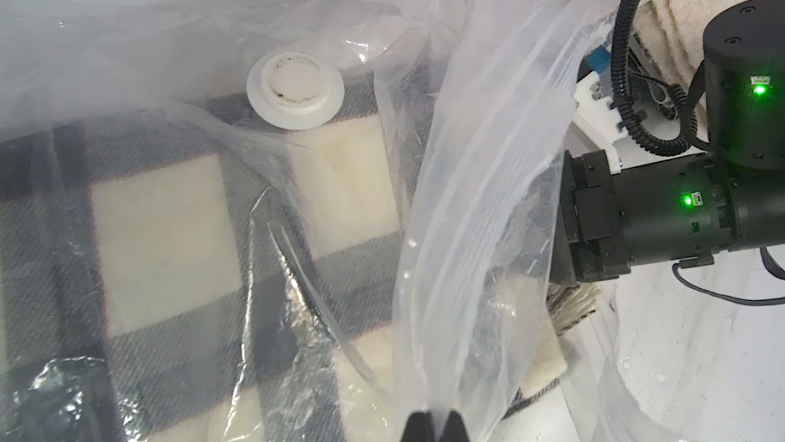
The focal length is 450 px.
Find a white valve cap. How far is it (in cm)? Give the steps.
Pixel: (295, 91)
Edge pixels: (248, 75), (341, 106)
Apparent size = √((341 - 248)² + (106 - 75)²) = 98 px
Real size ≈ 6.8 cm
Distance from the camera = focal length × real size / apparent size = 450 × 6.8 / 98 = 31.2 cm
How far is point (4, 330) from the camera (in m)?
0.249
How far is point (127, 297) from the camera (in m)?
0.272
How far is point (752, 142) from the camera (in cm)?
21.3
